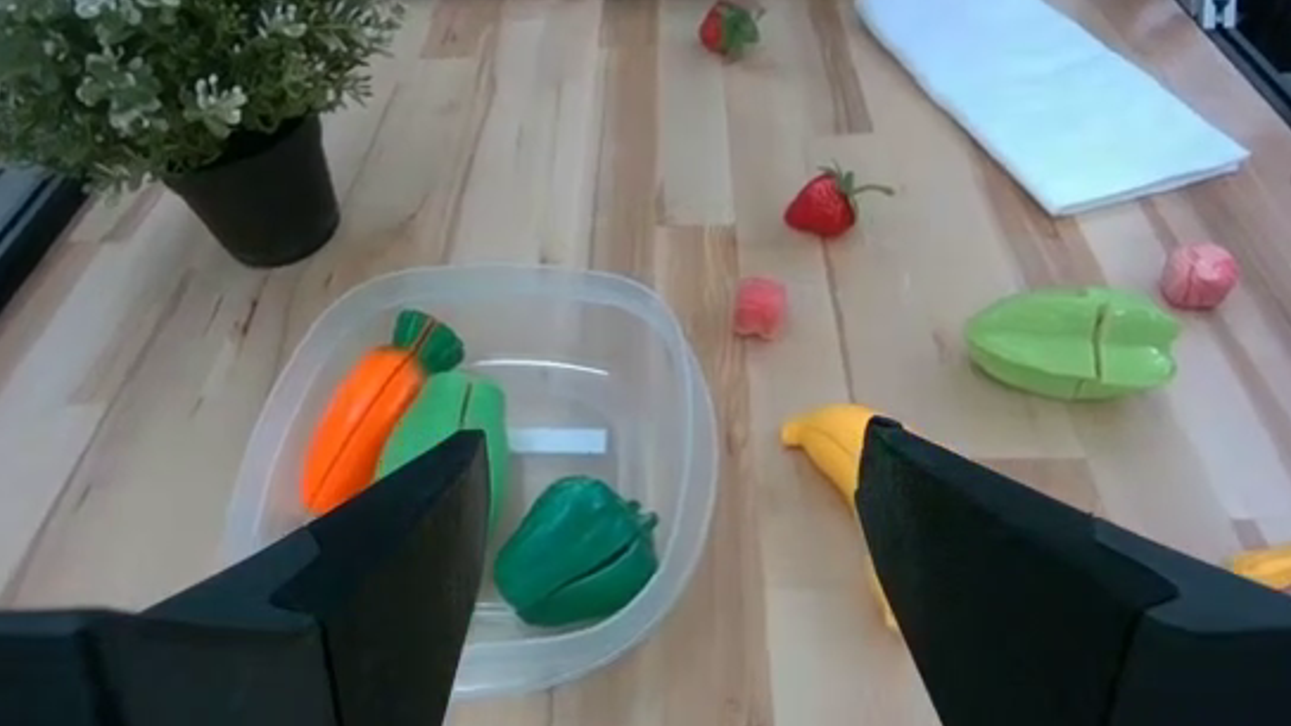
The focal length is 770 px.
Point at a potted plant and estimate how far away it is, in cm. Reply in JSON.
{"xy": [186, 22], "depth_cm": 30.4}
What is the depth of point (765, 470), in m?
0.320
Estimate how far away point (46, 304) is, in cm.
42.2
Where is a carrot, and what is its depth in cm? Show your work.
Pixel: (380, 387)
Edges: (303, 502), (437, 321)
Size in the image = √((437 − 303)² + (502 − 321)²) = 225 px
Real size ≈ 9.0 cm
Depth = focal length × real size / size in the image = 770 × 9.0 / 225 = 30.8 cm
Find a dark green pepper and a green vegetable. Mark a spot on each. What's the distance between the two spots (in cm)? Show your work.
Dark green pepper: at (575, 565), depth ≈ 25.5 cm
Green vegetable: at (1071, 342), depth ≈ 31.0 cm
Offset across the image ≈ 21.3 cm
Depth offset = 31.0 − 25.5 = 5.5 cm
Total distance = √(offset across the image² + depth offset²) = √(21.3² + 5.5²) = 22.0 cm
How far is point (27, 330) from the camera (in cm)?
41.0
